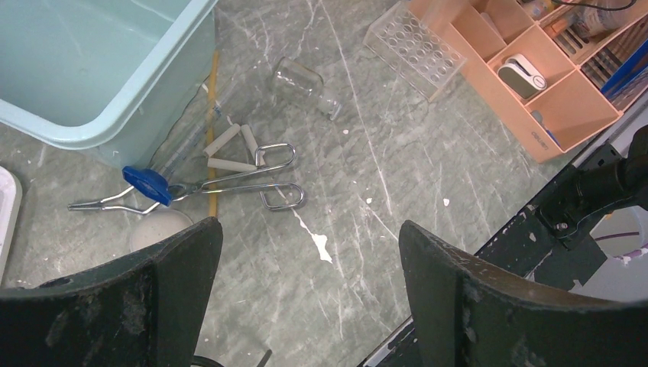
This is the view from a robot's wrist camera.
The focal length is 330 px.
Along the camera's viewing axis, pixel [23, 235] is 0.319 meters out.
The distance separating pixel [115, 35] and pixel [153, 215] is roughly 0.235 meters.
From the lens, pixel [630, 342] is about 0.041 meters away.
